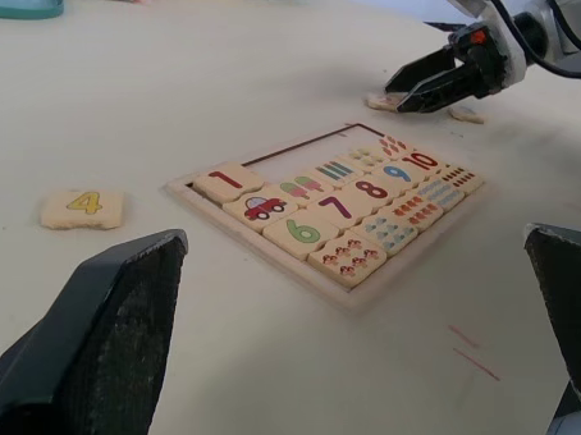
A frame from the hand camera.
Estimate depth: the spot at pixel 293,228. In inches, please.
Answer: 10.2 inches.
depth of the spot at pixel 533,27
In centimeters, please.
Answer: 40.7 centimeters.
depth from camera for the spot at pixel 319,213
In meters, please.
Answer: 0.276 meters.
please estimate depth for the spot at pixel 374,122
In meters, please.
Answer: 0.426 meters.
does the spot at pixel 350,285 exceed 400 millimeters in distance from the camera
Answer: Nope.
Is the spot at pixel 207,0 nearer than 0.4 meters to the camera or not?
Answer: Nope.
